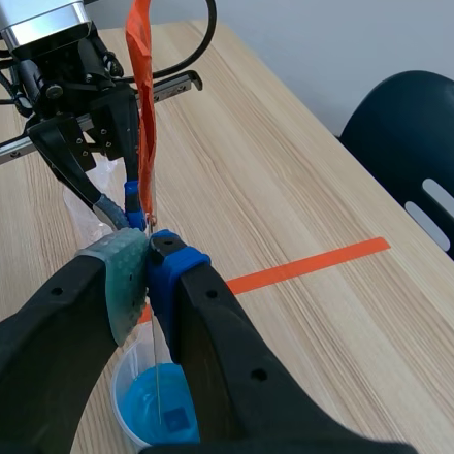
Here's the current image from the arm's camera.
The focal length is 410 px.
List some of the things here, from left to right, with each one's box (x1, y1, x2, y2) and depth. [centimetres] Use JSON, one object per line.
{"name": "clear plastic bag", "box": [63, 155, 123, 249], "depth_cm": 48.7}
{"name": "clear plastic cup", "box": [110, 323, 198, 451], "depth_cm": 33.1}
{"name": "orange tape", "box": [138, 237, 390, 323], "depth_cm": 46.7}

